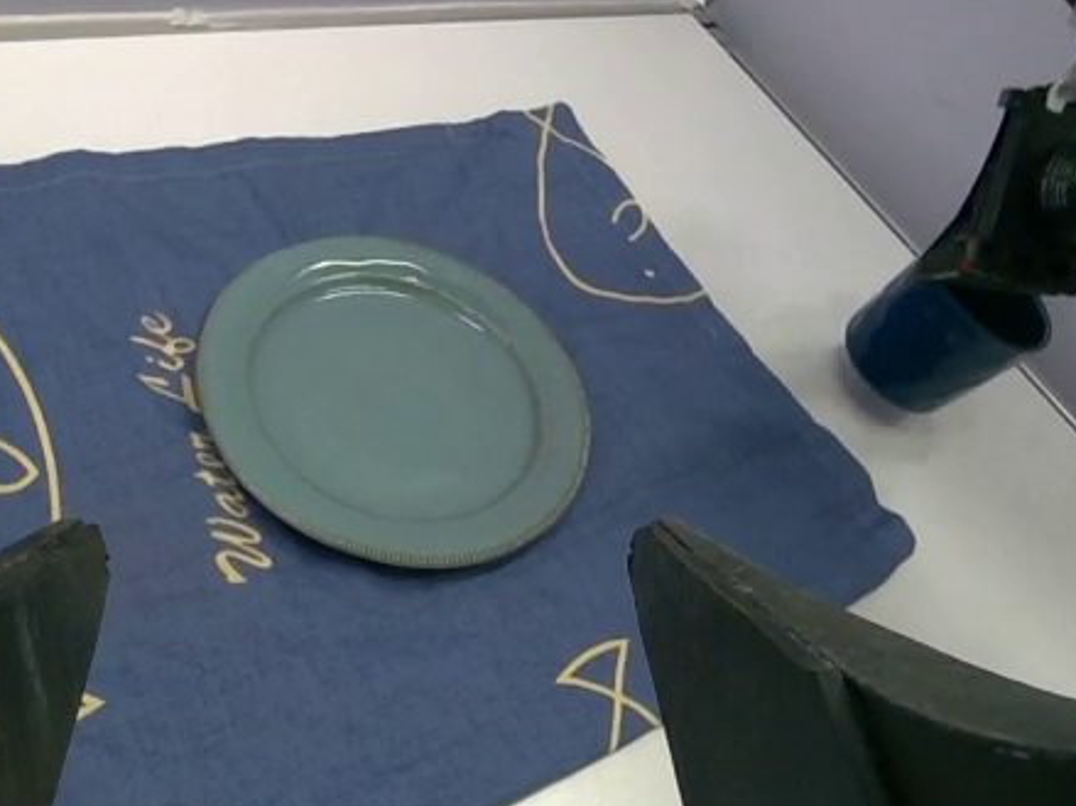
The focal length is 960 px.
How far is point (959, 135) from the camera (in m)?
0.784
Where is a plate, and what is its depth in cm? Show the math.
Pixel: (390, 400)
Opposite edges: (203, 339), (584, 466)
Size in the image = √((584 - 203)² + (466 - 339)²) = 402 px
Physical size ≈ 21.8 cm
Distance = focal length · physical size / size in the image = 960 · 21.8 / 402 = 52.1 cm
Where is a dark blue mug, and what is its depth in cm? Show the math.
Pixel: (930, 339)
Opposite edges: (911, 269), (976, 387)
Size in the image = √((976 - 911)² + (387 - 269)²) = 135 px
Physical size ≈ 8.5 cm
Distance = focal length · physical size / size in the image = 960 · 8.5 / 135 = 60.4 cm
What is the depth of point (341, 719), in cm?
42.3
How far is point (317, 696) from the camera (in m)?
0.425
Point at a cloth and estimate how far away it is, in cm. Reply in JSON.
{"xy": [305, 711], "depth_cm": 41.9}
